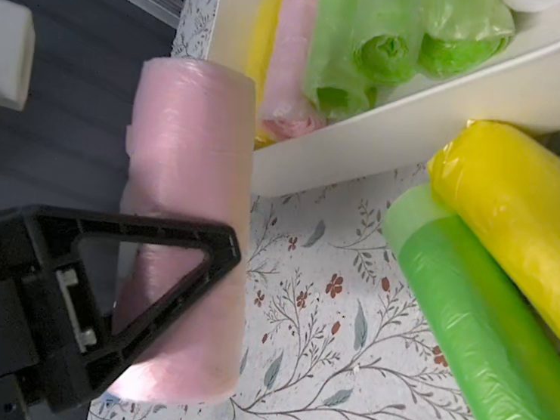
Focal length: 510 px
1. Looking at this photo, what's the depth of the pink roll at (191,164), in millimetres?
Its depth is about 211 mm.
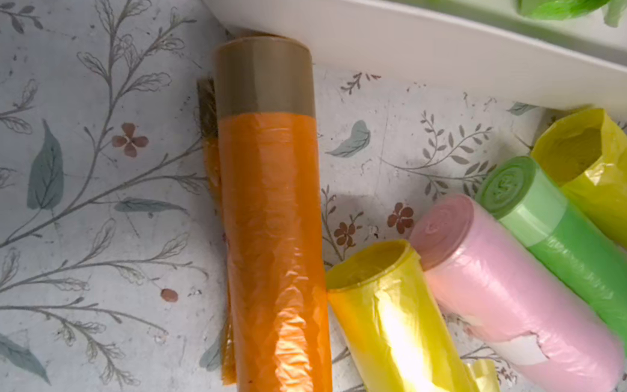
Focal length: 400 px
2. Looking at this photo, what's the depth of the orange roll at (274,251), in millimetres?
Its depth is about 164 mm.
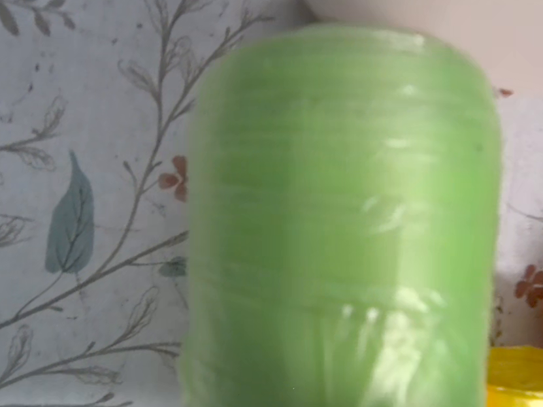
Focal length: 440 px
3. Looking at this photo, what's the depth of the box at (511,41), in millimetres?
Its depth is about 122 mm.
